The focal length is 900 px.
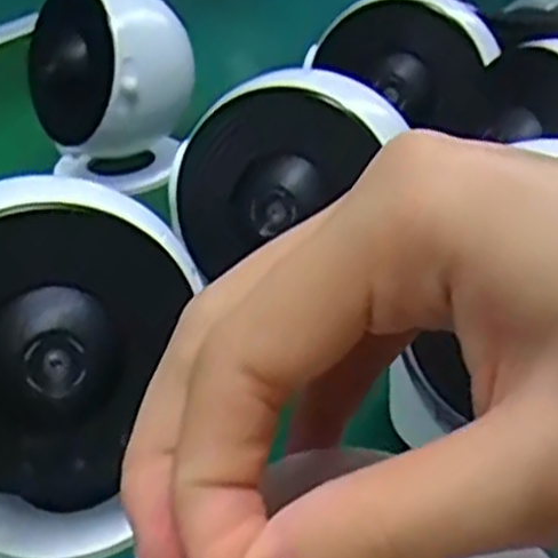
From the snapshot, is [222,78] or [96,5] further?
[222,78]

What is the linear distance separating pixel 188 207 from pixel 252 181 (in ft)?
0.115

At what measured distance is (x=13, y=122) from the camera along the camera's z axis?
60.5 cm

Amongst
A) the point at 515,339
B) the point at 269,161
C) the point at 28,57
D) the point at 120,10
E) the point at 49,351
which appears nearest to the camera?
the point at 515,339

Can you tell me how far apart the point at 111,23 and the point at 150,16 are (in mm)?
30

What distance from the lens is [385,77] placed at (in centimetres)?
45.5

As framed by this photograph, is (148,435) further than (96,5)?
No

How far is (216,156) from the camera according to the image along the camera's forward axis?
37.3cm

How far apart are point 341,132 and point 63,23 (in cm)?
27.1

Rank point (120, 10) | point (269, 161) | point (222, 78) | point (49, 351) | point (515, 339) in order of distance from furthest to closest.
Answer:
point (222, 78)
point (120, 10)
point (269, 161)
point (49, 351)
point (515, 339)

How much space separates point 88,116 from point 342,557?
0.460 meters

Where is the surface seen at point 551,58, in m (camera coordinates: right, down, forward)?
(0.118, -0.096, 0.382)

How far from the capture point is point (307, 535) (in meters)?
0.123

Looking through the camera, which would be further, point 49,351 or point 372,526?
point 49,351

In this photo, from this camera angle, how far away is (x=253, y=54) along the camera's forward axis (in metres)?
1.495

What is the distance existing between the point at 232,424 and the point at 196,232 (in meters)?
0.261

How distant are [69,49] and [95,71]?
1.11 inches

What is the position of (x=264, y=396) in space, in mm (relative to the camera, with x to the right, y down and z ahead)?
(-2, 17, 130)

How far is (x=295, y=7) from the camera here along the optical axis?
4.267 ft

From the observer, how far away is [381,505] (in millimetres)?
120

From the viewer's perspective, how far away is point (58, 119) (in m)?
0.564

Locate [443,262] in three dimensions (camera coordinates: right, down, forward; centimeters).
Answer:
(2.2, -0.2, 11.8)

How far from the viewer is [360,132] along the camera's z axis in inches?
13.78
